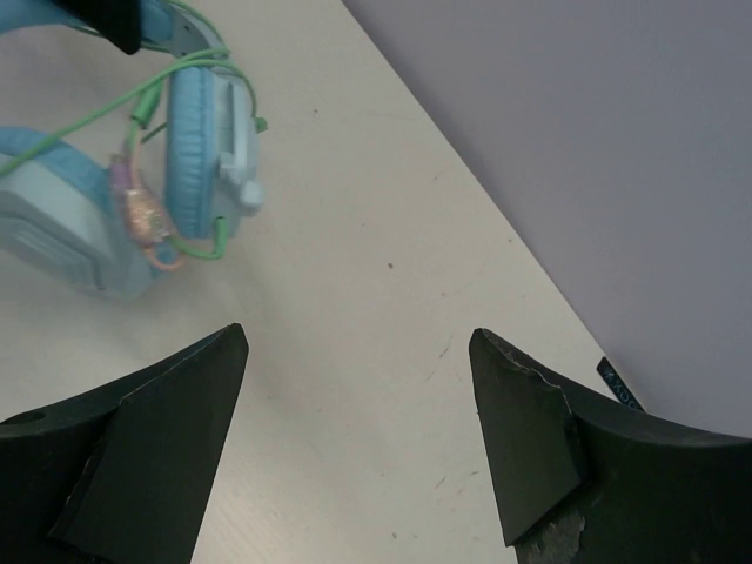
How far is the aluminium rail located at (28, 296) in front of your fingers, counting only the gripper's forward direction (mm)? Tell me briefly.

I can't find the aluminium rail in this picture.

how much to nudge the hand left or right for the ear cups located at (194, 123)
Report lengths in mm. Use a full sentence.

The side-to-side move that centers the gripper on the ear cups located at (194, 123) is 97 mm to the left.

